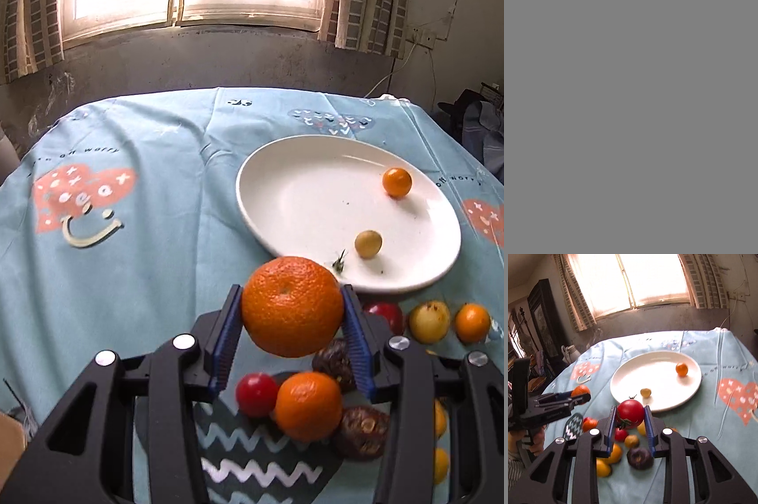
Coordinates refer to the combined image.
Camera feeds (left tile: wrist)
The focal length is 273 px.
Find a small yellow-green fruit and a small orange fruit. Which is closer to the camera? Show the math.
Small yellow-green fruit: pixel (369, 244), depth ≈ 25.0 cm
Small orange fruit: pixel (397, 181), depth ≈ 32.7 cm
Comparison: 25.0 < 32.7
Closer to the camera: small yellow-green fruit
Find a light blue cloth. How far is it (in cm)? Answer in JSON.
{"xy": [135, 250], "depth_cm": 22.5}
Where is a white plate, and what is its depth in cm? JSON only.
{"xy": [291, 189], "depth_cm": 32.2}
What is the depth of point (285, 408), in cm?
13.1
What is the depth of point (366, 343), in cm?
8.1
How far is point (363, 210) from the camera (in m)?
0.31
